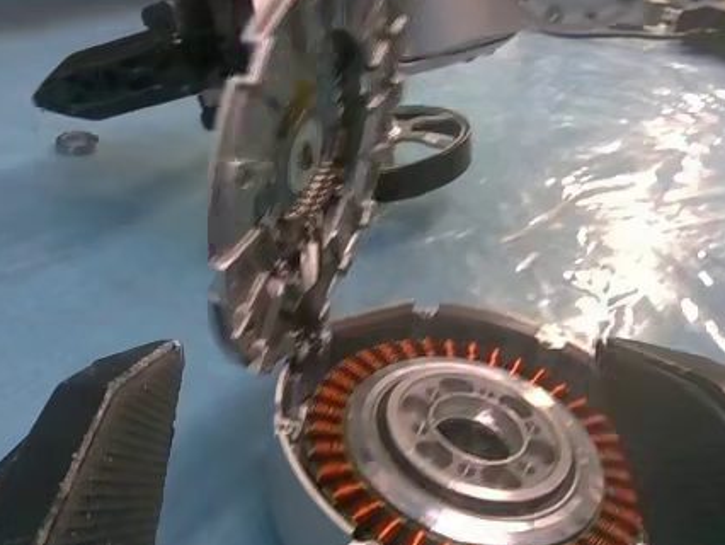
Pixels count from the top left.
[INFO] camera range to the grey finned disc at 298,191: 150 millimetres
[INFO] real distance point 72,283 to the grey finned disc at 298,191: 120 millimetres
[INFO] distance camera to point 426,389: 166 millimetres
